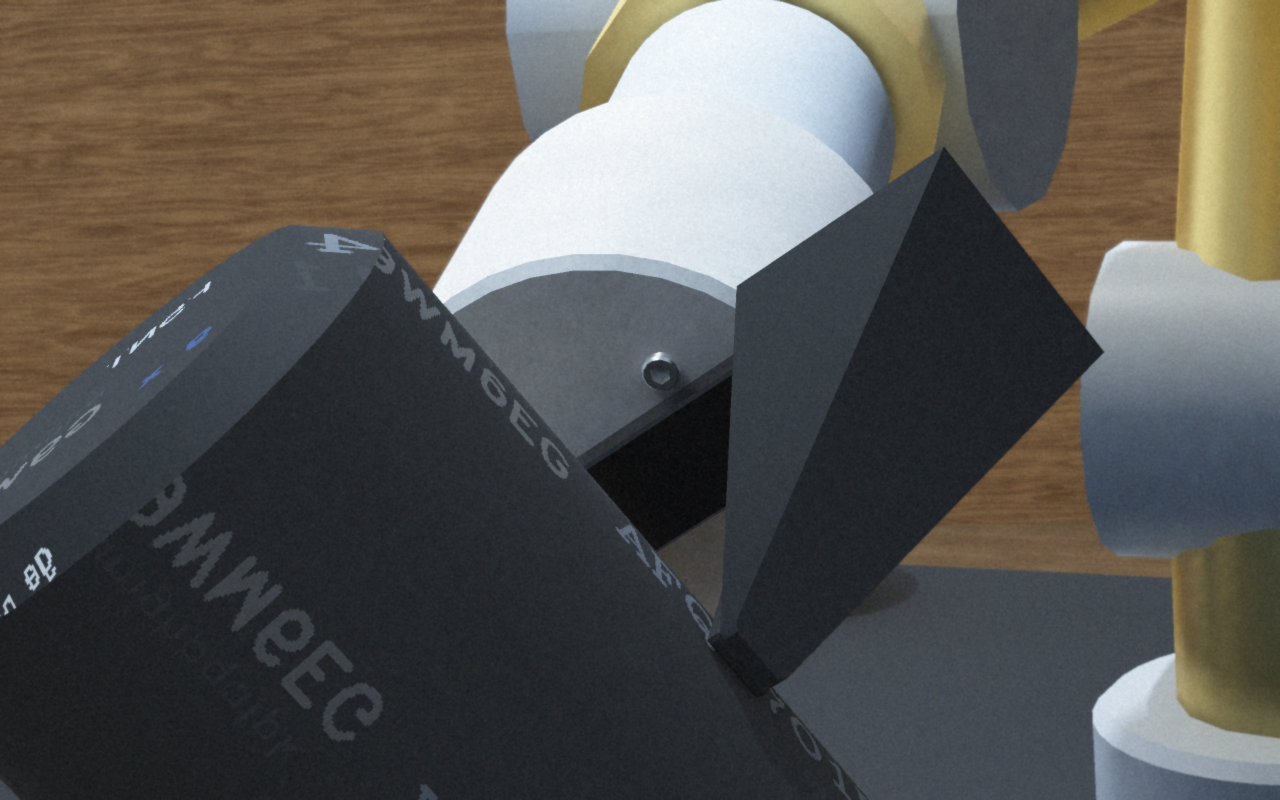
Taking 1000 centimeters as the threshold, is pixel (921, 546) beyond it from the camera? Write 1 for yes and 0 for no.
0
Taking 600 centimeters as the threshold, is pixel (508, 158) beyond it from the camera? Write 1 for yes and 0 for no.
0
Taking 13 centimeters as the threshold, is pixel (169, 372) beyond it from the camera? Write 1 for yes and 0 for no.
1
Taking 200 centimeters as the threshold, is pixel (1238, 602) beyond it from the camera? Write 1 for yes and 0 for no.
0
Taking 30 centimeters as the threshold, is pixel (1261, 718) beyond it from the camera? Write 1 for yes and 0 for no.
1
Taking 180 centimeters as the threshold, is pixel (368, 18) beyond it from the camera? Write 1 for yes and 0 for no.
1
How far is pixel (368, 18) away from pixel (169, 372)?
The vector from pixel (368, 18) to pixel (169, 372) has a length of 399 centimeters.
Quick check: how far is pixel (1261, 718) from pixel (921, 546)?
The estimated distance from pixel (921, 546) to pixel (1261, 718) is 338 centimeters.
